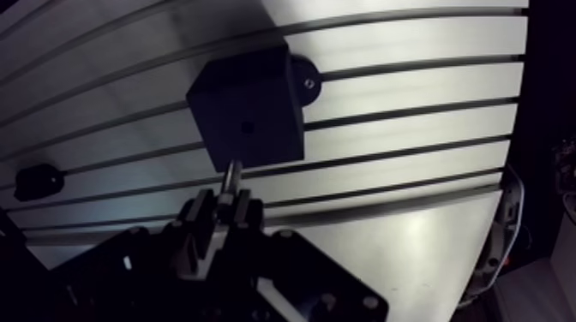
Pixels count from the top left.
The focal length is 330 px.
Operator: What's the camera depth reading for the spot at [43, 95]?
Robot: 294 mm
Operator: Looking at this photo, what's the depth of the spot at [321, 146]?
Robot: 336 mm
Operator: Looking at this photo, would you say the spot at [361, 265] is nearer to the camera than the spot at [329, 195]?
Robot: no
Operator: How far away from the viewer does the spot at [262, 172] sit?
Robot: 366 mm
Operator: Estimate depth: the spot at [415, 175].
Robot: 359 mm
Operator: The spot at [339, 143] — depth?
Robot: 334 mm
